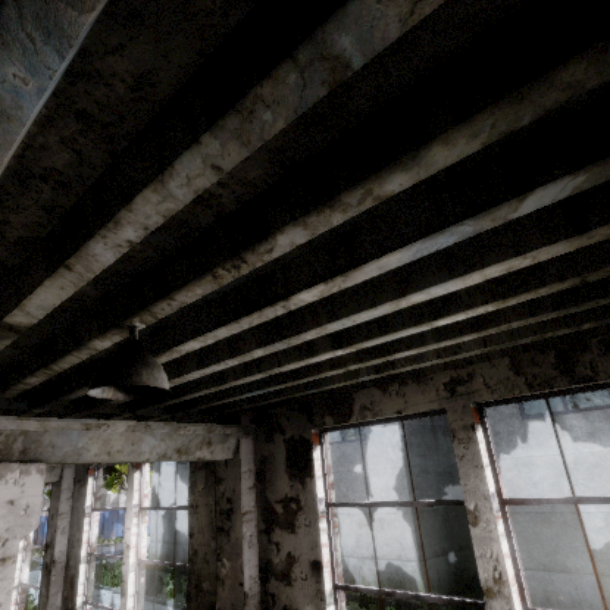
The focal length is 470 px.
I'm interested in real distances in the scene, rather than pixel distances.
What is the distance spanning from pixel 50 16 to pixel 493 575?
182 inches

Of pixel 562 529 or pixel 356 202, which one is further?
pixel 562 529

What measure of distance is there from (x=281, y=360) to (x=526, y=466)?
11946mm

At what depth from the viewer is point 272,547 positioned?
5.73m

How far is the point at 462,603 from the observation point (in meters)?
4.27

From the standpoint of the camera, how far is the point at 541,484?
1309 cm

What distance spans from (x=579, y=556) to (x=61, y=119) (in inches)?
579

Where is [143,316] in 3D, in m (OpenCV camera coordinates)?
(-0.89, 0.06, 2.53)

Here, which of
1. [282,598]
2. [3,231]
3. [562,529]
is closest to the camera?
[3,231]

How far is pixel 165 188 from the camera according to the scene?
56.9 inches

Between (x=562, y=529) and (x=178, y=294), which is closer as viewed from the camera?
(x=178, y=294)

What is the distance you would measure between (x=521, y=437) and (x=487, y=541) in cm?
1063

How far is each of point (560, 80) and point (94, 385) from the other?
230cm

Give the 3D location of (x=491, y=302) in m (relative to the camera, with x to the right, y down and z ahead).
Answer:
(1.07, -0.03, 2.78)

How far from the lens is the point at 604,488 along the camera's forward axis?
39.8 ft

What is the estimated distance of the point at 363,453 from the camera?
673 inches

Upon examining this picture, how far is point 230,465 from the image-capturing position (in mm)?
6181

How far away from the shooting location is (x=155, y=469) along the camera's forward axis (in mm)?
26394

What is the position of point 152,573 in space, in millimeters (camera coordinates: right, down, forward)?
(-7104, 12284, 22109)

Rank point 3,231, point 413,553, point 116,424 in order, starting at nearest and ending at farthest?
point 3,231, point 116,424, point 413,553

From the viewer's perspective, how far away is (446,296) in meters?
2.95

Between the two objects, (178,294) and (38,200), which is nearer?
(38,200)

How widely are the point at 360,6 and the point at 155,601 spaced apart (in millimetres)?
20948
